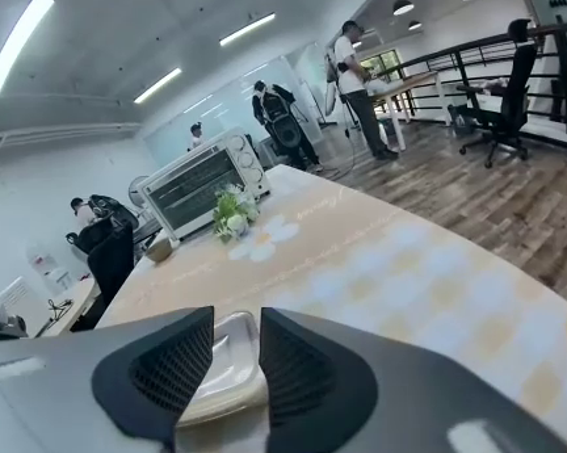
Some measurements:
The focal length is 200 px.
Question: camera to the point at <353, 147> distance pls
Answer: Around 329.0 centimetres.

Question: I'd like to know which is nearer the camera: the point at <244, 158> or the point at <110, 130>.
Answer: Going with the point at <244, 158>.

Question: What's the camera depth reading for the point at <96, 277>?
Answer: Around 79.4 centimetres.

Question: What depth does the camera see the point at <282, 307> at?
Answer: It's 27.9 centimetres away.

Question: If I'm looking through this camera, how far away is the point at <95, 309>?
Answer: 81.0 centimetres, roughly.

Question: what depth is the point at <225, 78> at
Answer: Roughly 377.5 centimetres from the viewpoint.

